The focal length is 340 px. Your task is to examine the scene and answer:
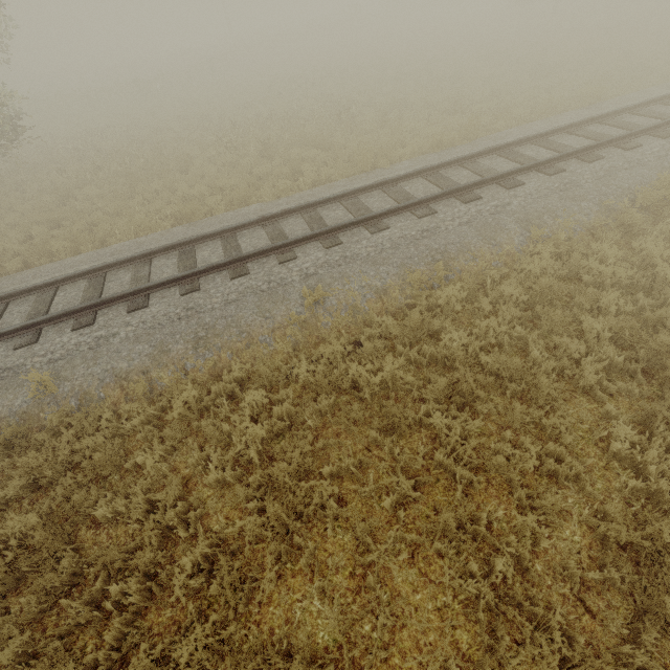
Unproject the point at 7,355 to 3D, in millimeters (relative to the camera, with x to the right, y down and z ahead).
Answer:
(-6298, 393, 6449)

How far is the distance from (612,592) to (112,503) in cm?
593

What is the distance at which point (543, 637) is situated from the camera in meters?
3.08

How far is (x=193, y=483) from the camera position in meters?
4.92

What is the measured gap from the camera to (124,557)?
13.9 feet

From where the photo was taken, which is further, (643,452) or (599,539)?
(643,452)

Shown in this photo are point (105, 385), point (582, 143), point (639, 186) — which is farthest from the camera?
point (582, 143)

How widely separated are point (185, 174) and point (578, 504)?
52.1ft

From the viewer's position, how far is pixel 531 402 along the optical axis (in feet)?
16.6

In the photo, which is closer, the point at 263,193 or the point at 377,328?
the point at 377,328

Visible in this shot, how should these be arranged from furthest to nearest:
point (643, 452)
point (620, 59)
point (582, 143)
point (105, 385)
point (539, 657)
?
point (620, 59), point (582, 143), point (105, 385), point (643, 452), point (539, 657)

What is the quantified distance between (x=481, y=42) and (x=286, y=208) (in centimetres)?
2633

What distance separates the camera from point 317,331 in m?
6.43

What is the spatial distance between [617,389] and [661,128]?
9167 mm

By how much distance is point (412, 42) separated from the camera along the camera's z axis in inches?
1112

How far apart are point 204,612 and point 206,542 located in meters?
0.70

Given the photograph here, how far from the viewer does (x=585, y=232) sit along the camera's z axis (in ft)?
24.1

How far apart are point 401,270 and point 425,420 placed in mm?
3294

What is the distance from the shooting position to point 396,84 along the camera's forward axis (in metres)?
19.3

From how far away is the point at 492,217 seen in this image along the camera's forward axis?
7738mm

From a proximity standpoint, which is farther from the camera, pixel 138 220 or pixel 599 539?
pixel 138 220
